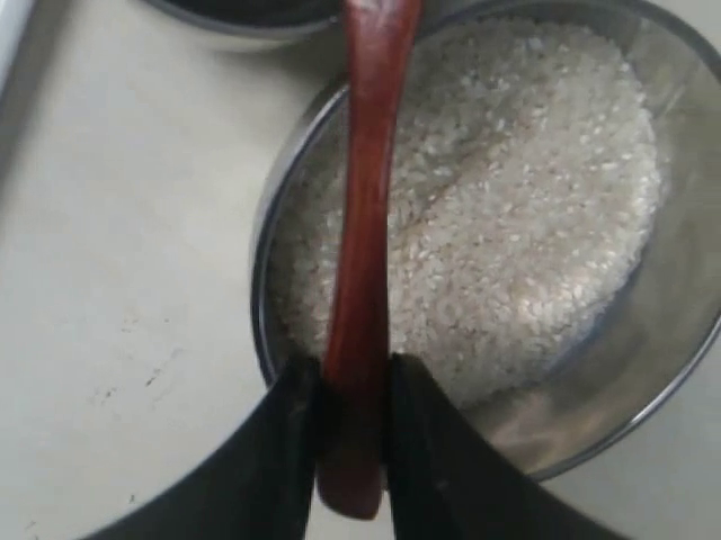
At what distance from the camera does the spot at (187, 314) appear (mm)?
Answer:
192 mm.
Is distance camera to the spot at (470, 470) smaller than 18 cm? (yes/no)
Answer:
Yes.
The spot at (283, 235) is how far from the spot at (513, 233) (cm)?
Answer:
7.4 cm.
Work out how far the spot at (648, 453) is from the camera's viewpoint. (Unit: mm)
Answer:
280 mm.
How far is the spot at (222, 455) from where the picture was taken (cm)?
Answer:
7.8 cm.
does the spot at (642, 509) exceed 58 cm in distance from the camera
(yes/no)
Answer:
No.
